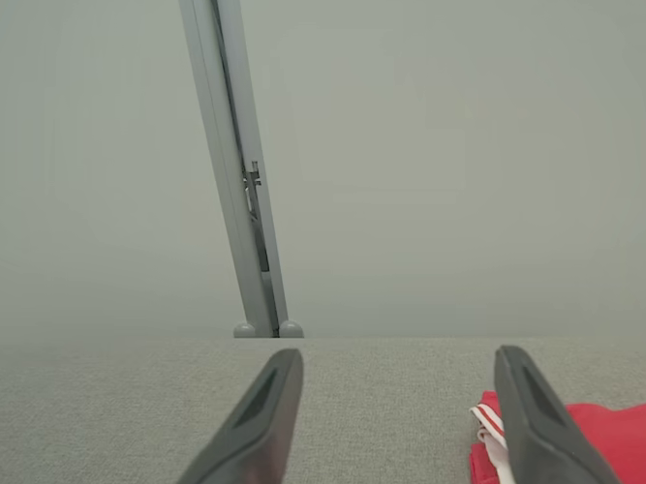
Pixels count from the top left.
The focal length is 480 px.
The depth at the spot at column 273, row 257 is 785 mm.
A straight line from the spot at column 131, row 113 to the spot at column 262, row 410 would be 741 mm long.
As the crow flies, the spot at column 258, row 250 to the spot at column 242, row 266 is 36 mm.
From the lens, the spot at column 168, row 318 is about 846 mm away.
The extra depth of the spot at column 258, row 250 over the spot at column 449, row 0 is 179 mm.
The spot at column 273, row 257 and the spot at column 168, row 318 sit about 221 mm from each other.
